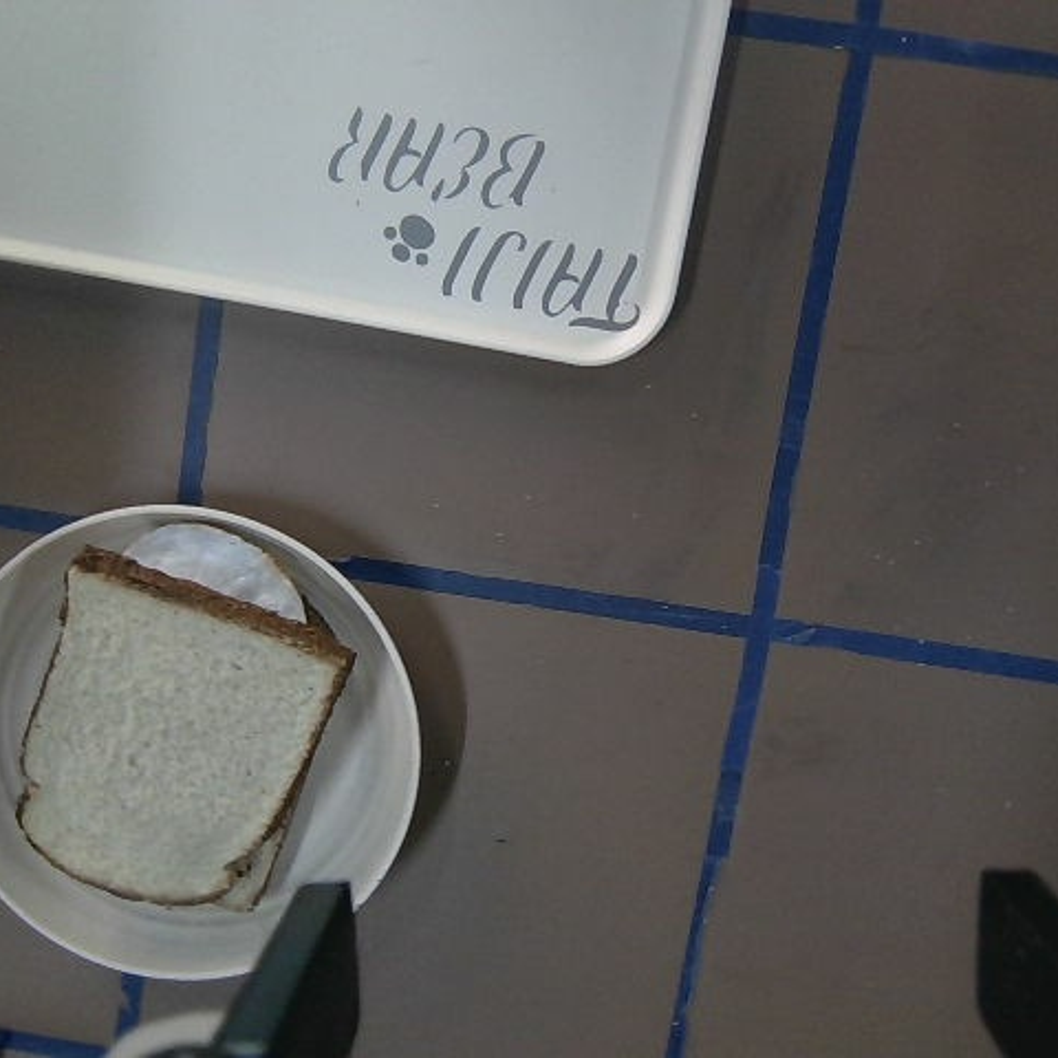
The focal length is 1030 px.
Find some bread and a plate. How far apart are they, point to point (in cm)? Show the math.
Bread: at (186, 704), depth ~ 39.5 cm
Plate: at (362, 783), depth ~ 43.4 cm
Gap in the image plane ~ 7.2 cm
Depth gap = 43.4 - 39.5 = 3.9 cm
Distance = sqrt(gap in the image plane**2 + depth gap**2) = sqrt(7.2**2 + 3.9**2) = 8.2 cm
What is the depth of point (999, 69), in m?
0.402
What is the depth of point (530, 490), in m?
0.427
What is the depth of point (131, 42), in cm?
40.6
